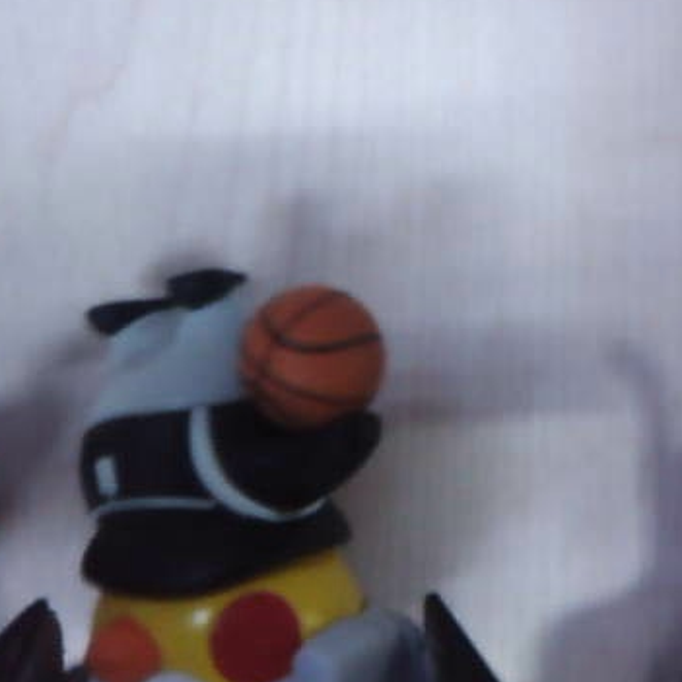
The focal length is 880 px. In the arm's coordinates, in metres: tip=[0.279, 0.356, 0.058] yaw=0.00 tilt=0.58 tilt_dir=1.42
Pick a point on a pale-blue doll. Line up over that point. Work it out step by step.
Pale-blue doll: pixel (224, 521)
Spot straight below the gripper: (245, 607)
Offset right in the image ≈ -0.002 m
Offset up in the image ≈ 0.011 m
Image right, in the arm's axes = (cos(yaw), sin(yaw)) = (cos(0.00), sin(0.00)) = (1.000, 0.000)
Image up, in the arm's axes = (-sin(yaw), cos(yaw)) = (0.000, 1.000)
Move = offset right × image right + offset up × image up = -0.002 × (1.000, 0.000) + 0.011 × (0.000, 1.000) = (-0.002, 0.011) m
Target = tip + move = (0.279, 0.356) + (-0.002, 0.011) = (0.277, 0.367) m
Distance to move = √((-0.002)² + 0.011²) = 0.011 m
Lined up before the move (within 0.02 m)? 0.011 < 0.02, so yes
